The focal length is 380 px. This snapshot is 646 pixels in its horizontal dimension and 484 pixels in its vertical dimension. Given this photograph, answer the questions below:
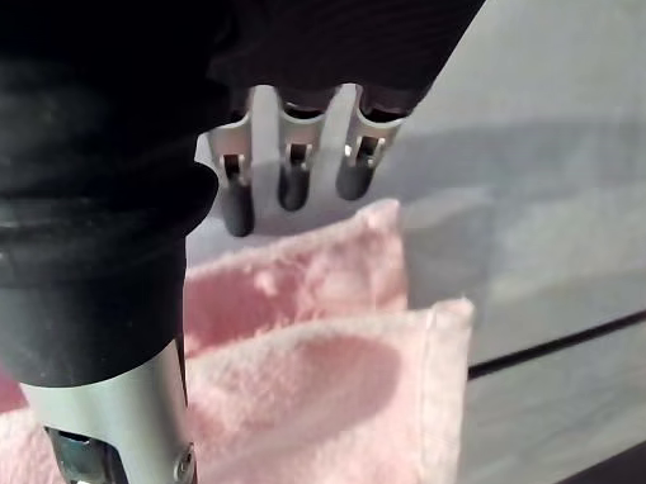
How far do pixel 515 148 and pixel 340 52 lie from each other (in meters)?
0.200

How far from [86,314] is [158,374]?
0.064ft

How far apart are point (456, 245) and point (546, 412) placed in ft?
0.750

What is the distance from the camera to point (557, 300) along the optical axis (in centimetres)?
30.4

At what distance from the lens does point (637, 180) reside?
0.960 ft

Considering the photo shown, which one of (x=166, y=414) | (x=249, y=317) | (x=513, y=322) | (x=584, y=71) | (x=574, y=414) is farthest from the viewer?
(x=574, y=414)

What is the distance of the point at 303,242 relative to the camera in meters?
0.195

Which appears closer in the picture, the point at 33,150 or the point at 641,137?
the point at 33,150

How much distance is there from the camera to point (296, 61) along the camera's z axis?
0.070 meters

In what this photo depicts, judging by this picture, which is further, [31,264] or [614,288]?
[614,288]

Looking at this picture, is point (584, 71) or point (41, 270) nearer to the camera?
point (41, 270)

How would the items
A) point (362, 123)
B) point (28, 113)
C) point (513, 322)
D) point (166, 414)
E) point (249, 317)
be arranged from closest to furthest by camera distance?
point (28, 113) → point (166, 414) → point (362, 123) → point (249, 317) → point (513, 322)

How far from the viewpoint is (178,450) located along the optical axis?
0.254 ft

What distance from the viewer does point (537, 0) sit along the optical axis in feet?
0.694

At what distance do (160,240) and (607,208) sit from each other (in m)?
0.323

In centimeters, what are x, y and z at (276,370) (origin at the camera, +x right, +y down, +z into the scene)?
(-2.2, 6.3, 18.1)

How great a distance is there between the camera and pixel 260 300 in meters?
0.187

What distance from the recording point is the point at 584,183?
0.887 feet

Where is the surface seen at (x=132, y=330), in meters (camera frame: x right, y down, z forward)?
(-0.031, 0.014, 0.059)

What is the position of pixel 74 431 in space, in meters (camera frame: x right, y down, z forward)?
(-0.044, 0.034, 0.063)

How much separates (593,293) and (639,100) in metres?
0.141

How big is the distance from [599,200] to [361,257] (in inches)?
7.38

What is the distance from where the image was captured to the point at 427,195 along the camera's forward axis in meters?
0.222
